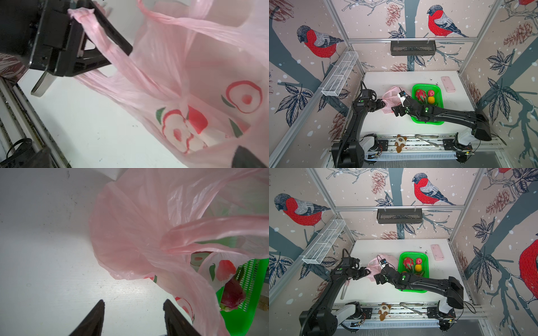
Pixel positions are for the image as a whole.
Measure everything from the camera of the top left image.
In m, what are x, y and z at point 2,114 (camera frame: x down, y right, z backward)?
(0.060, -0.301, -0.480)

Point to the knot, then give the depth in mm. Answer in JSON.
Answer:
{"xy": [79, 15], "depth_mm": 147}

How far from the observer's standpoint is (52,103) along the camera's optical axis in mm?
432

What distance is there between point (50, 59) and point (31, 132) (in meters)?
0.328

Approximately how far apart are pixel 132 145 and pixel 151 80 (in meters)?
0.189

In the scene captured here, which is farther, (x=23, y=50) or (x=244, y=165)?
(x=23, y=50)

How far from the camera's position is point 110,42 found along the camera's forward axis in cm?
15.6

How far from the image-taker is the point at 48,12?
147 mm

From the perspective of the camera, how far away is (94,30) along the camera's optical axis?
14.9cm

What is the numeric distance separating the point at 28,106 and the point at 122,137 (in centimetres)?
25.2

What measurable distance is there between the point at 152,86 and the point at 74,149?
25.9cm

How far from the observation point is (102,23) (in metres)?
0.177

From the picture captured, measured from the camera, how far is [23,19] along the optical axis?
0.157 m

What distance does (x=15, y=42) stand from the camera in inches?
6.31

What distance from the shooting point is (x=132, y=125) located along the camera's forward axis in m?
0.349

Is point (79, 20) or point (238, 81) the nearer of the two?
point (79, 20)

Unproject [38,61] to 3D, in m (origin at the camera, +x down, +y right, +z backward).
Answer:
(-0.018, -0.074, -0.154)
